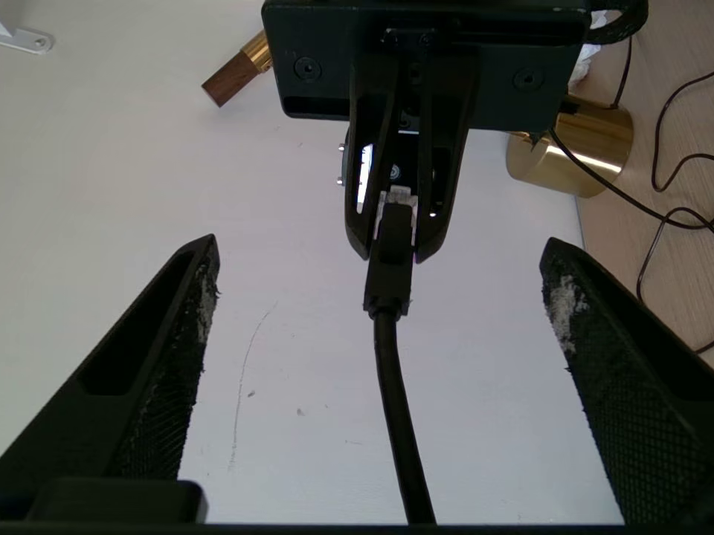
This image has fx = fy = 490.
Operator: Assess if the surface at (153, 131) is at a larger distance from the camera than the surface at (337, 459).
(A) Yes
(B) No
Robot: (A)
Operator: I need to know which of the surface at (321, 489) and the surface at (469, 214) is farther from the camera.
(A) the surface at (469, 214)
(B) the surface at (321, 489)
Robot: (A)
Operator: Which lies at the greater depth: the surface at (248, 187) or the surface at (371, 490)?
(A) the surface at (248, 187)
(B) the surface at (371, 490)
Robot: (A)
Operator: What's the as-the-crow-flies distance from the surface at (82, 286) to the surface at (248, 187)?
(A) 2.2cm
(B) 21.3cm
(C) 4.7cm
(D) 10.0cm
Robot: (B)
